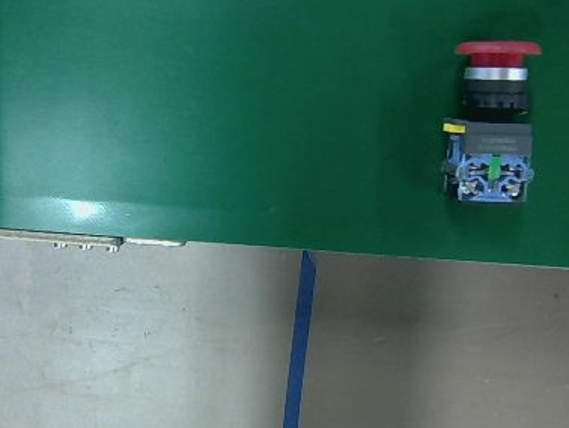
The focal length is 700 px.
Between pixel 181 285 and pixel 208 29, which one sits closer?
pixel 208 29

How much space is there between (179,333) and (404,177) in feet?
0.592

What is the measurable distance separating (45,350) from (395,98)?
0.892ft

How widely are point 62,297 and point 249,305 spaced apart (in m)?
0.121

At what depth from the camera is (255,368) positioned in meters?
0.455

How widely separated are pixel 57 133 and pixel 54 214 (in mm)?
43

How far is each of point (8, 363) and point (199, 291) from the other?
0.136 metres

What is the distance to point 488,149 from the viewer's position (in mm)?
349

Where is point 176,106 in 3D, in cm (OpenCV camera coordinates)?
(-5.6, -5.6, 36.4)

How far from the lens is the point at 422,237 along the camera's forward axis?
0.376m

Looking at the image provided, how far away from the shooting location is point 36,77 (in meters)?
0.358

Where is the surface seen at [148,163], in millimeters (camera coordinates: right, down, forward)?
(-72, -27, 366)

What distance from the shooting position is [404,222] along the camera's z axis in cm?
37.5

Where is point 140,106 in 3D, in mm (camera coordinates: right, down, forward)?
(-75, -56, 363)

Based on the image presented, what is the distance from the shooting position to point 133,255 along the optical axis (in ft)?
1.449

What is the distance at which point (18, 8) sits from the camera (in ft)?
1.158

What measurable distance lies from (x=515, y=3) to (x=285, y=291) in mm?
211

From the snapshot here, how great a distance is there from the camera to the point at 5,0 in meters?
0.352

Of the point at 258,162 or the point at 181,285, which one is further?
the point at 181,285

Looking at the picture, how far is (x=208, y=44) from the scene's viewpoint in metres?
0.361
